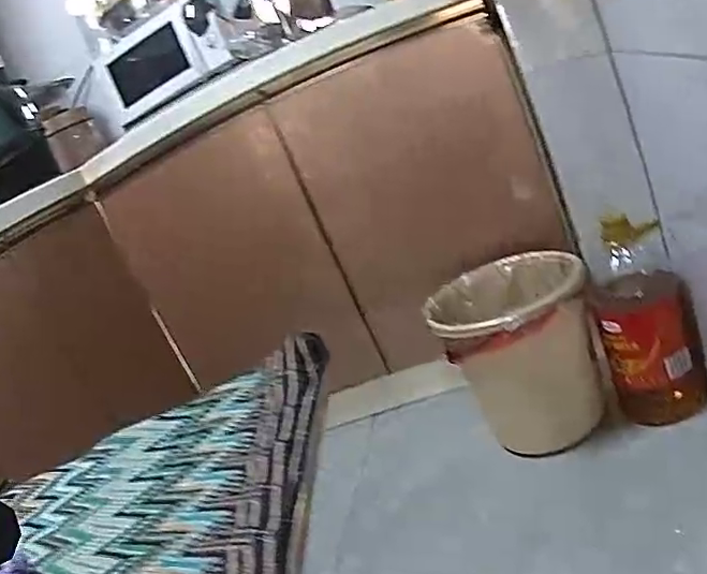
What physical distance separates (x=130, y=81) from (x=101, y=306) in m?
0.864

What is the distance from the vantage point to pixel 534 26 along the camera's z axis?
3.170 ft

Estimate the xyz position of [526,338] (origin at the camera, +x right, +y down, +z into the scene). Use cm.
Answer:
(26.0, 7.6, 97.5)

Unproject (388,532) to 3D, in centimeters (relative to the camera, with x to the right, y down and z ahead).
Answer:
(5.4, 41.6, 107.0)

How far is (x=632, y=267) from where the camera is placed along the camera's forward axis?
3.195 feet

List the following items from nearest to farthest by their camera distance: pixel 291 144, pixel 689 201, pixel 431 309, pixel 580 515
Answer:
pixel 689 201 → pixel 580 515 → pixel 431 309 → pixel 291 144

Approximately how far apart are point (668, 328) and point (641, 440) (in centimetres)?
19.7

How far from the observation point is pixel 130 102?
1882 mm

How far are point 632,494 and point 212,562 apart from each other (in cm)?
75.5

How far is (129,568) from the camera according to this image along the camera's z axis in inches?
15.48

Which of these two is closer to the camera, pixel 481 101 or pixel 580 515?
pixel 580 515

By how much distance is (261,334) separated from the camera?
1.459 meters

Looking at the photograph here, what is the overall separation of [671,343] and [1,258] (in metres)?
1.168

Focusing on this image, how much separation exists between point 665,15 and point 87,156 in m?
1.575

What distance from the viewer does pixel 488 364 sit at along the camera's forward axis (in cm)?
101.6

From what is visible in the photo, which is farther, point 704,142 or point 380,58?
point 380,58

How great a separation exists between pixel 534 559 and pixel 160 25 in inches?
67.49

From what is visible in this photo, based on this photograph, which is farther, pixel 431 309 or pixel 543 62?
pixel 431 309

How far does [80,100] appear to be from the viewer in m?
1.901

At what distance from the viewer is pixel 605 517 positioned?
0.870 m

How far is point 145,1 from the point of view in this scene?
72.18 inches

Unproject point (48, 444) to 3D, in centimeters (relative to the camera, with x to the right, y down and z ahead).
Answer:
(-54.2, 23.7, 104.8)

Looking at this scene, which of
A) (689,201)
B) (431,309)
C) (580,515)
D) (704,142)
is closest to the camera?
(704,142)
